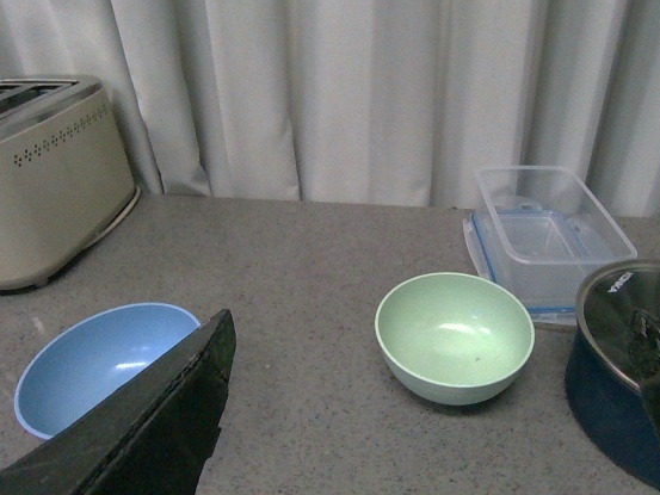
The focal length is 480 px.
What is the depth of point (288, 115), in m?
0.63
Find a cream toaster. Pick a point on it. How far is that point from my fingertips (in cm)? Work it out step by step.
Where the fingertips would meet: at (419, 321), depth ≈ 10.0 cm
Cream toaster: at (67, 184), depth ≈ 54.7 cm
Forward = object depth − fingertip depth = 54.7 − 10.0 = 44.7 cm
Right of the fingertips ≈ -37.4 cm
Down from the fingertips ≈ -5.8 cm
Total distance = √(forward² + right² + down²) = √(44.7² + (-37.4)² + (-5.8)²) = 58.6 cm
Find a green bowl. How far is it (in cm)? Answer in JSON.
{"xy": [455, 334], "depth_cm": 44.8}
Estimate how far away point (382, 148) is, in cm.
63.8
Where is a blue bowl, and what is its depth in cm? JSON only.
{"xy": [102, 352], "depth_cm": 40.9}
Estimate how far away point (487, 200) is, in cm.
54.3
